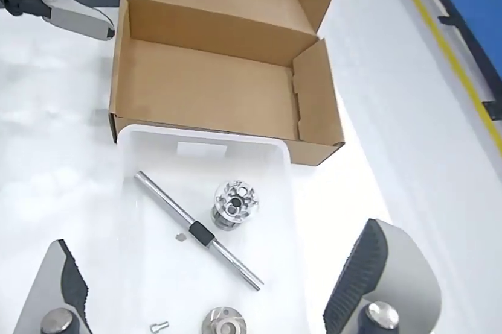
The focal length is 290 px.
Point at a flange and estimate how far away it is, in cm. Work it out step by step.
Pixel: (223, 330)
Endpoints: (200, 330), (246, 330)
Size in the image = 246 - 200 = 46 px
Real size ≈ 5.7 cm
Depth = focal length × real size / size in the image = 290 × 5.7 / 46 = 35.9 cm
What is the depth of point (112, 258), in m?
0.350
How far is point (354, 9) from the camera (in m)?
1.487
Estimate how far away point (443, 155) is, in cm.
129.1
